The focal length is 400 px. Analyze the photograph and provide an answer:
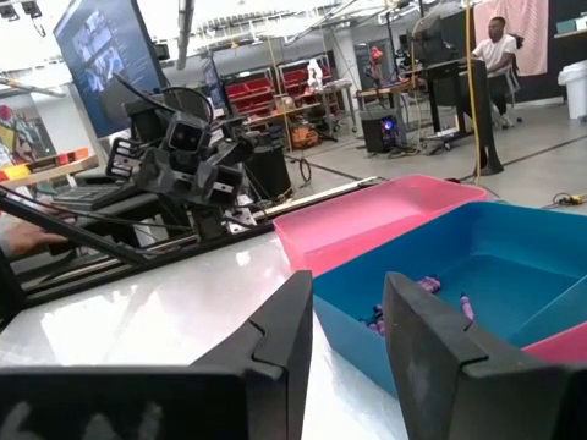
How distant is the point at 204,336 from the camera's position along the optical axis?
1.563ft

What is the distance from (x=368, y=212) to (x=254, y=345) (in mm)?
645

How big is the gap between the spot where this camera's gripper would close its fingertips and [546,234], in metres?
0.40

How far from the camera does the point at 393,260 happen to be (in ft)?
1.44

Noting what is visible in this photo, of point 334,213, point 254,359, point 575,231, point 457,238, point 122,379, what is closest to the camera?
point 122,379

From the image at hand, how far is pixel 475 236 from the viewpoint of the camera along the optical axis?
490 millimetres

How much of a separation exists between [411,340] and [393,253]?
370mm

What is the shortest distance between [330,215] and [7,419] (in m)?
0.65

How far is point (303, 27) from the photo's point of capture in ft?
15.59

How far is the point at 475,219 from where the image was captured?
0.49 m

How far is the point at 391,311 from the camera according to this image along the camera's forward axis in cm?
9.0

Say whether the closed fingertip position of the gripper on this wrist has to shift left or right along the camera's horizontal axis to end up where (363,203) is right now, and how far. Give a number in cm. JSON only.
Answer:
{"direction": "right", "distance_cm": 10.9}

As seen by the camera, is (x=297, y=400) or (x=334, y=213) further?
(x=334, y=213)

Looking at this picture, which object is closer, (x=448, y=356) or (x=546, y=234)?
(x=448, y=356)

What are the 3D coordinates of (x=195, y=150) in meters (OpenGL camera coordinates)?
(-0.143, 0.100, -0.583)

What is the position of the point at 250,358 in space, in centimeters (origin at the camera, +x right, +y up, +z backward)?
(-0.7, -2.1, -6.1)

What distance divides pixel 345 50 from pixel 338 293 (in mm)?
4872

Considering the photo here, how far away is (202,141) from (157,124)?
0.243ft

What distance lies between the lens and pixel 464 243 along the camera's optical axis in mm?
482

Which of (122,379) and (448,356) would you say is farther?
(448,356)

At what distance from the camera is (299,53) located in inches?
190.03

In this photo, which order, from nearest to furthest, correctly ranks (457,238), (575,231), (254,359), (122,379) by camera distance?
(122,379)
(254,359)
(575,231)
(457,238)

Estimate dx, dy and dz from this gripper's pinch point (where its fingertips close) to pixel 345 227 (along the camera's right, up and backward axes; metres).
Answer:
(0.076, 0.005, -0.576)

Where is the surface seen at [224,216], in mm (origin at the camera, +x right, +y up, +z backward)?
(-132, 6, -771)

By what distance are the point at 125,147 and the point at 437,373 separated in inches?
21.95

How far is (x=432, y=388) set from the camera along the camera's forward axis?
70 millimetres

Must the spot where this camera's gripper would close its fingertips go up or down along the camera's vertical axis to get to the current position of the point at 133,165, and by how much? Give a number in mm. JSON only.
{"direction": "up", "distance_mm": 92}
